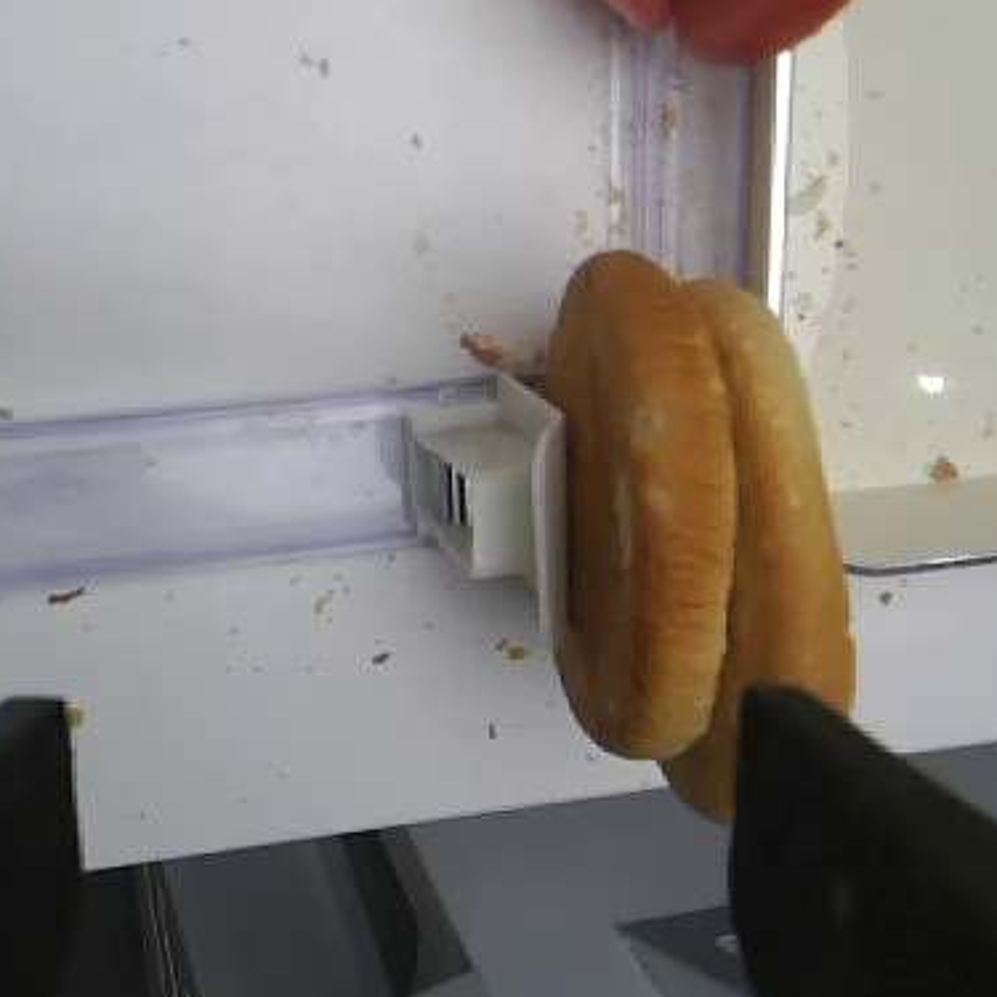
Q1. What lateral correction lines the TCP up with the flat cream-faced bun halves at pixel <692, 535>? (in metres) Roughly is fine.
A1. right 0.04 metres

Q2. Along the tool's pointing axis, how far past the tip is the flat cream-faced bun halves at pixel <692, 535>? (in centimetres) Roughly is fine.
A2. about 7 centimetres

